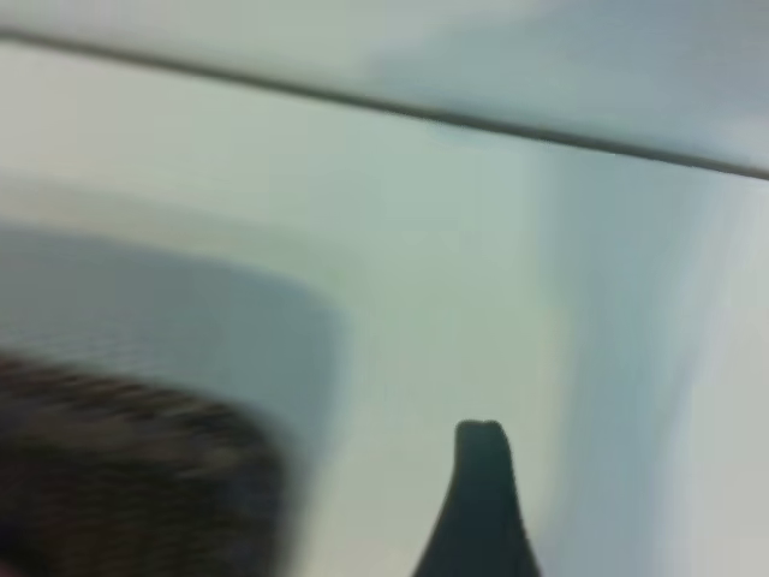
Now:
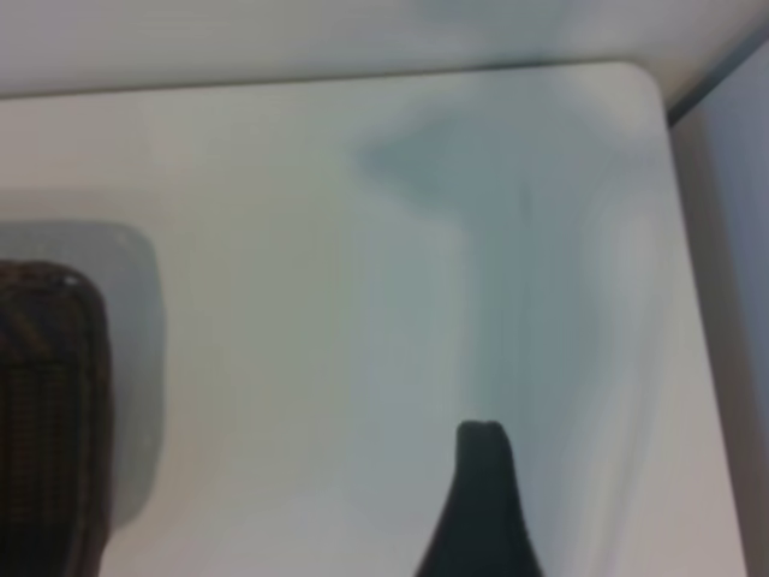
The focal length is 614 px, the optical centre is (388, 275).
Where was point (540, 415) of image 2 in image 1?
out of view
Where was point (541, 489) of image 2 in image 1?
out of view
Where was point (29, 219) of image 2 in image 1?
[232, 262]
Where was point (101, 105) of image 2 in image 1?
[356, 130]
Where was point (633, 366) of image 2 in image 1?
out of view
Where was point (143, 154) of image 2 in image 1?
[395, 213]
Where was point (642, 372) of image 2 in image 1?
out of view
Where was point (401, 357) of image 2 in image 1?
out of view
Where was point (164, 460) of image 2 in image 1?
out of view
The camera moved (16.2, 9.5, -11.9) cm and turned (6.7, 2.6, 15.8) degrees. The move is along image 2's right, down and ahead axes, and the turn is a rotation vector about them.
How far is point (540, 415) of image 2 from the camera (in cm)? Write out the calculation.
In image 1: out of view, so can't triangulate
Depth ≈ 42.9 cm
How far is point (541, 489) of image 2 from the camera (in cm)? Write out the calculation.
In image 1: out of view, so can't triangulate
Depth ≈ 42.2 cm
